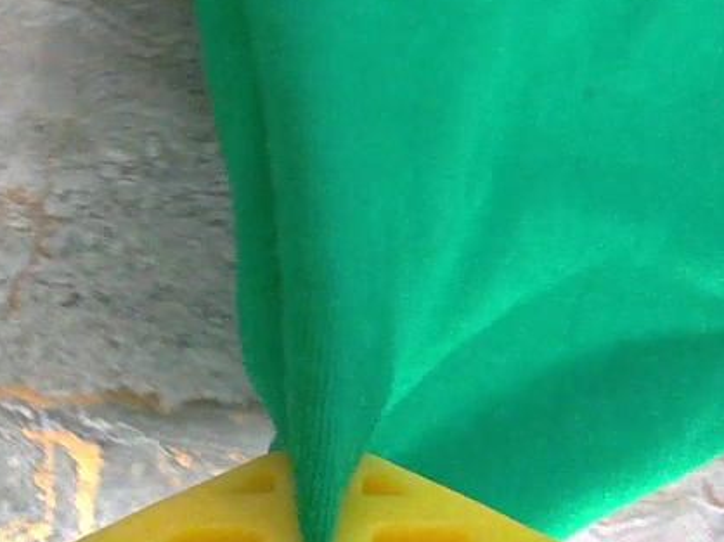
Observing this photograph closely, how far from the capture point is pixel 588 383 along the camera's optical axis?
187 mm

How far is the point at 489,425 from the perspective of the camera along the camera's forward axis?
16.8cm

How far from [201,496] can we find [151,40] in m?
0.07

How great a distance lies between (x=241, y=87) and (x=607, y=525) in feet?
0.61

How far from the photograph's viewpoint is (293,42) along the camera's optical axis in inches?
4.50

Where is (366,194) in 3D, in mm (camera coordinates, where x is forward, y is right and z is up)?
(125, 1, 14)

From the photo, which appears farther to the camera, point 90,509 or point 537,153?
point 537,153

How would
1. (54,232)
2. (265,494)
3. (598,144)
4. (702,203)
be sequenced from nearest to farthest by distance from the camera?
(265,494)
(54,232)
(598,144)
(702,203)

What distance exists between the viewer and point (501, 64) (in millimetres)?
150

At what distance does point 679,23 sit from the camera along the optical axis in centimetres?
19.0

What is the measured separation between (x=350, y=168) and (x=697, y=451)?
0.15 metres

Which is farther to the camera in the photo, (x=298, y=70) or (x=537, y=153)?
(x=537, y=153)

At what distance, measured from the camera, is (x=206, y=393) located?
0.13 m

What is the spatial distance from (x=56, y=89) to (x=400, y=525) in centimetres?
8.1

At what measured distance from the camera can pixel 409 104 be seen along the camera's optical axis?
13.2 cm

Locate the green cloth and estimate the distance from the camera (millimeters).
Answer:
(506,168), 157 millimeters

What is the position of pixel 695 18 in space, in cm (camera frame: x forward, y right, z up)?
(19.4, 9.3, 7.1)

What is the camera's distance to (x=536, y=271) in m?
0.17
